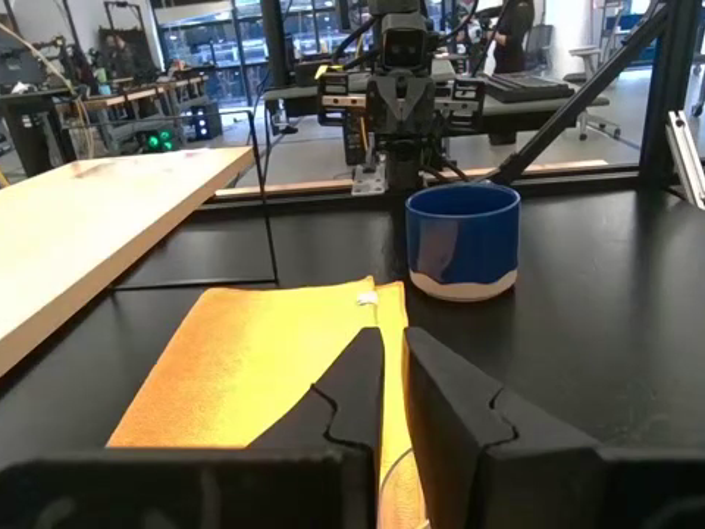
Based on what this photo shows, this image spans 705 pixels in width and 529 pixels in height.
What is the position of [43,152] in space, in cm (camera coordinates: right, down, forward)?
(-292.5, -106.3, 444.5)

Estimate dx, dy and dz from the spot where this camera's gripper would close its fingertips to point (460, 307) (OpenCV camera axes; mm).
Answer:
(89, 19, 324)

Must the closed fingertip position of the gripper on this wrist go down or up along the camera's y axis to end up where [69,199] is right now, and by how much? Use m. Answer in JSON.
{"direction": "up", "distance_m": 0.068}

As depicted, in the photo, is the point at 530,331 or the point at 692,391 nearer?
the point at 692,391

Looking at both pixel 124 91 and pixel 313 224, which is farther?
pixel 124 91

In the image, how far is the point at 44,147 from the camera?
4440 mm

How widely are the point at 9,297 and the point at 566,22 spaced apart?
5360 mm

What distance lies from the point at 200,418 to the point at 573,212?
51.9cm

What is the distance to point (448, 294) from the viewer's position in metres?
0.440

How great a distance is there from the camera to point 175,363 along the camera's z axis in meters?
0.379

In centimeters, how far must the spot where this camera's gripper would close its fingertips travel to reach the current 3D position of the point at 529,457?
6.2

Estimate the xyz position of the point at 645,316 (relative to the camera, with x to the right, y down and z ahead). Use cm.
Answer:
(24.2, 4.3, 39.1)

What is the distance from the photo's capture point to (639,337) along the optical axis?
36.5 centimetres

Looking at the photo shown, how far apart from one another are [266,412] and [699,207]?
58.3cm

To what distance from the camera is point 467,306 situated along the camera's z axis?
0.435m

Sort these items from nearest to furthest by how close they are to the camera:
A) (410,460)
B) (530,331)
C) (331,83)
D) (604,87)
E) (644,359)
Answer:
(410,460) → (644,359) → (530,331) → (331,83) → (604,87)

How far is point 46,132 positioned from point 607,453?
5.398 metres

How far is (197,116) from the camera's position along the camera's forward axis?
5.064 meters

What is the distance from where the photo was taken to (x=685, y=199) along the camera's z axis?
626 millimetres

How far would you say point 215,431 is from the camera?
30.8 cm

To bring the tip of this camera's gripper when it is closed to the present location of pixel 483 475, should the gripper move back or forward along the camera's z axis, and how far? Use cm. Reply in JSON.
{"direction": "back", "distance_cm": 5.1}

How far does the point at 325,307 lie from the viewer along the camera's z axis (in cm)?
44.4

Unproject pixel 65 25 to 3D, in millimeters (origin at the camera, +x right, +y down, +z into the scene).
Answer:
(-2920, -2426, 4784)

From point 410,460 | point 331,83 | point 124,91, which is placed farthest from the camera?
point 124,91

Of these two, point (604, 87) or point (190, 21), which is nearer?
point (604, 87)

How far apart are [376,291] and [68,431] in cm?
27.7

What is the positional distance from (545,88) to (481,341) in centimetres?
91.8
